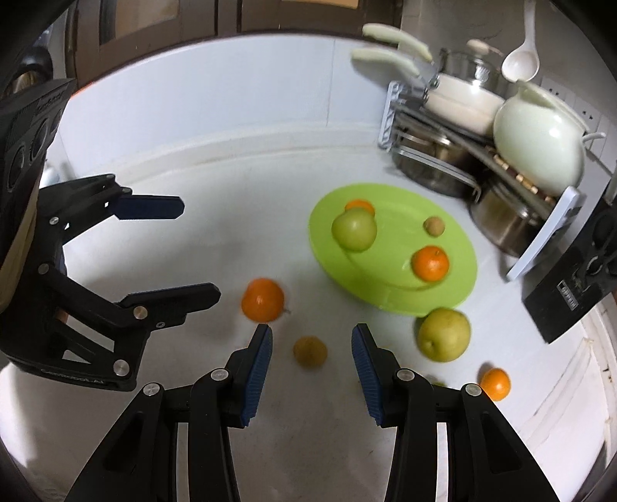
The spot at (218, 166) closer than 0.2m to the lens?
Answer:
No.
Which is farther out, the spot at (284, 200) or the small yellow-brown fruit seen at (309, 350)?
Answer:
spot at (284, 200)
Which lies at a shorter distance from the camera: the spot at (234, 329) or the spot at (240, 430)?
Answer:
spot at (240, 430)
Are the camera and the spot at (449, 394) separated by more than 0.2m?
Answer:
No.
